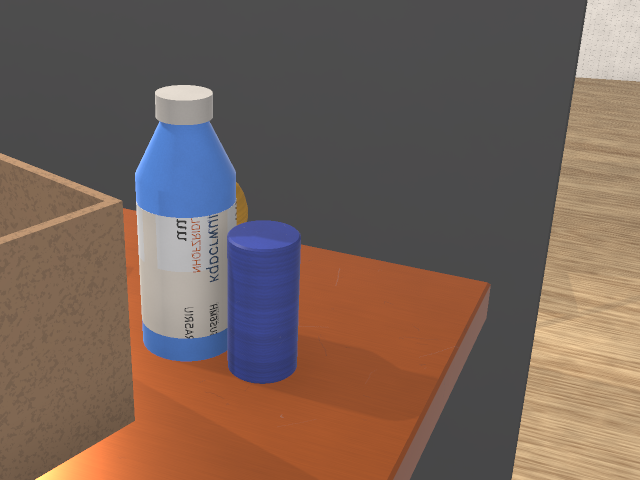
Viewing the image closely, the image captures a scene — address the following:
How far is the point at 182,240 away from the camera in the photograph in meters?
0.477

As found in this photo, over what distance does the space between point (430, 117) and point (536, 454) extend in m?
0.834

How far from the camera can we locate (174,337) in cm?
50.2

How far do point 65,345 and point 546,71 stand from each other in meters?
0.531

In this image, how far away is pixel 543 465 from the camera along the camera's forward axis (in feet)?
4.793

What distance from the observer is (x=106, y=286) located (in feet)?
1.359

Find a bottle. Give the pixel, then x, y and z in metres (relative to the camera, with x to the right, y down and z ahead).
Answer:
[184, 228], at (-0.071, -0.006, 0.474)

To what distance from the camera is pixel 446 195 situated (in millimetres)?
867

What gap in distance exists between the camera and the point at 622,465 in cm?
146.9

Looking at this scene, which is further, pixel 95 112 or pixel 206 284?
pixel 95 112

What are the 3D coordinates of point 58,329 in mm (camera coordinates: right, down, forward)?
(-115, 39, 399)

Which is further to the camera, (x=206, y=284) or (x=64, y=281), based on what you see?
(x=206, y=284)

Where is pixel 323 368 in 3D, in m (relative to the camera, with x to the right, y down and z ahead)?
(0.002, 0.072, 0.507)

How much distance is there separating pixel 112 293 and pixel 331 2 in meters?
0.497

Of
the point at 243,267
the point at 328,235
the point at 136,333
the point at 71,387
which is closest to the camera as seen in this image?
the point at 71,387

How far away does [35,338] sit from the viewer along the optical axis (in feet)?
1.278

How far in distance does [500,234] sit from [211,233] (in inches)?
17.51

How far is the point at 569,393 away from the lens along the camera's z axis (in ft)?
5.422
